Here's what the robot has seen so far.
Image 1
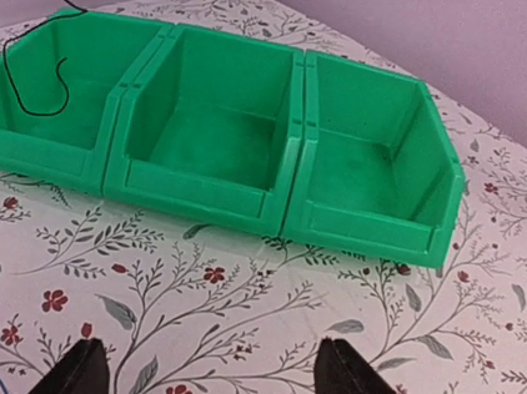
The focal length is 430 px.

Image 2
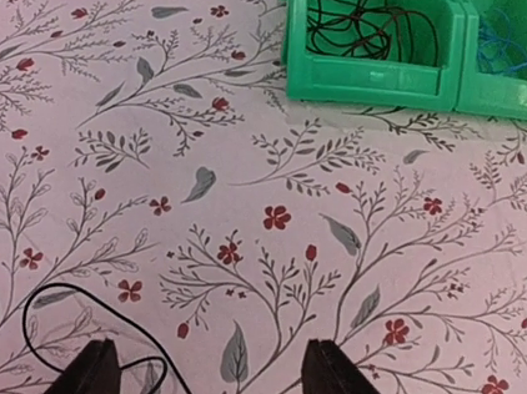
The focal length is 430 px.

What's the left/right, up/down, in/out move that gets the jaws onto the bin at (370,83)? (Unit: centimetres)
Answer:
right by 10.3 centimeters, up by 1.1 centimeters, forward by 19.0 centimeters
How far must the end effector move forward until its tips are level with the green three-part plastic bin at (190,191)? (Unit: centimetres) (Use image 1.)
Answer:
17.1 centimeters
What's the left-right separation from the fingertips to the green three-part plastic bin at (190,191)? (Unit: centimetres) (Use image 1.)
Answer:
left by 1.4 centimeters
